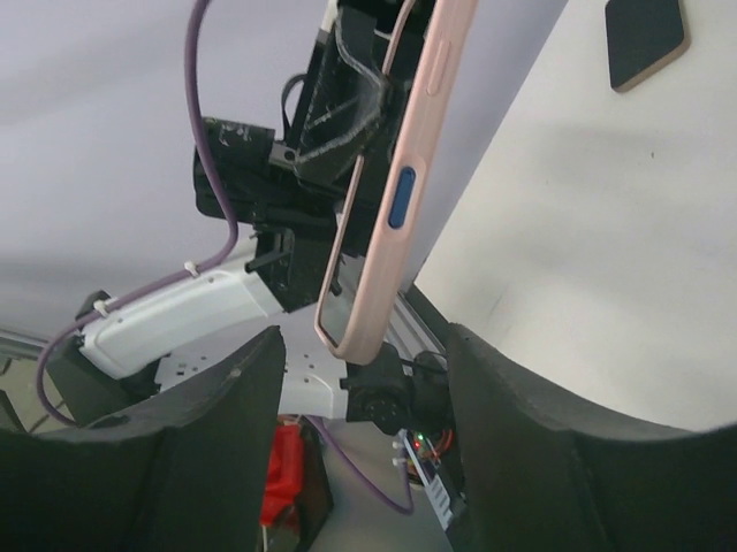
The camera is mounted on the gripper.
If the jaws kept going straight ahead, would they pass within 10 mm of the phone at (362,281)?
no
